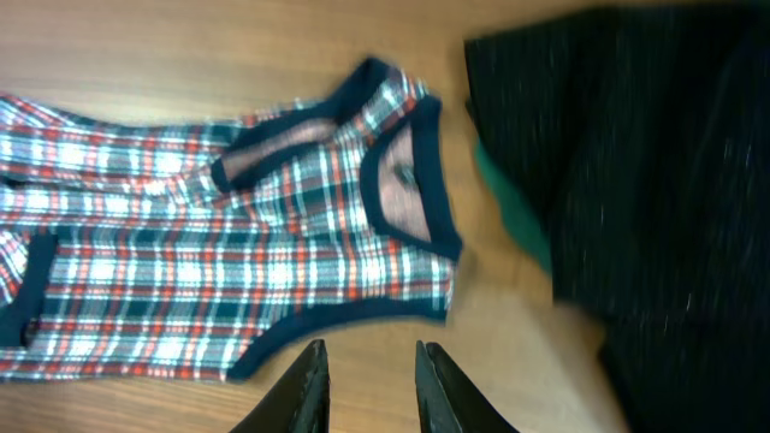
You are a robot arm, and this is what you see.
The correct sideways move for the gripper to avoid the green fabric at column 520, row 220 is to the left.
The gripper lines up with the plaid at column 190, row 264 by moving to the left.
